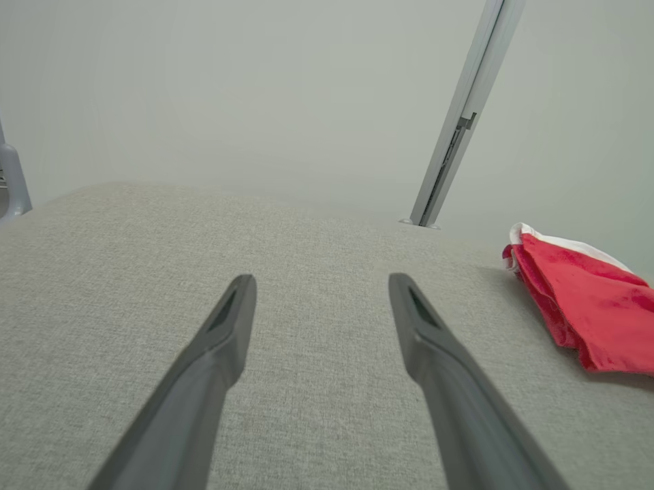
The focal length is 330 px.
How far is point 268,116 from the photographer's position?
28.89 inches

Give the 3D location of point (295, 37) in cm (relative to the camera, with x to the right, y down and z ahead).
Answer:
(-6.2, -40.6, 66.0)

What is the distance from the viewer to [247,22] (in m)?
0.65

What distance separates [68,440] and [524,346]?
316 millimetres

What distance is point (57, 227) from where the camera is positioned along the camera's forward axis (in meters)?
0.32

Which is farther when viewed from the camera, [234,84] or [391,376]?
[234,84]

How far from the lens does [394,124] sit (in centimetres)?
73.5

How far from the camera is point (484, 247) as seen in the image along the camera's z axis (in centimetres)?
43.4

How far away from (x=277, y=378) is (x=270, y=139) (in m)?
0.65

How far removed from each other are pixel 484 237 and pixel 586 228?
268mm

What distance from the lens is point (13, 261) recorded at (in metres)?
0.27

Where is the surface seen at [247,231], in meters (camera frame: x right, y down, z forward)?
(-0.086, -0.015, 0.366)

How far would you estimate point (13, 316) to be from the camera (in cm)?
21.5

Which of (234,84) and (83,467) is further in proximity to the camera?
(234,84)

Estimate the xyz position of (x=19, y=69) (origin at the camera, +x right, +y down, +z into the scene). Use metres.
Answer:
(-0.653, -0.376, 0.691)

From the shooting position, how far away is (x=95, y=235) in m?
0.32

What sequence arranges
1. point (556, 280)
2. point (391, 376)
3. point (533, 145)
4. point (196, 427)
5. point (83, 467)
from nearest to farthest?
point (196, 427), point (83, 467), point (391, 376), point (556, 280), point (533, 145)

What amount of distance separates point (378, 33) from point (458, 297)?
571mm

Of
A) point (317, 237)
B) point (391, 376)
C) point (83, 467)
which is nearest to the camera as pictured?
point (83, 467)

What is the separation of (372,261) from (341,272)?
0.148ft

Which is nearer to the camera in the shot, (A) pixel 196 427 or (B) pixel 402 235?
(A) pixel 196 427

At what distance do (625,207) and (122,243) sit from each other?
1.07m

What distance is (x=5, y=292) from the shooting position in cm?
23.3
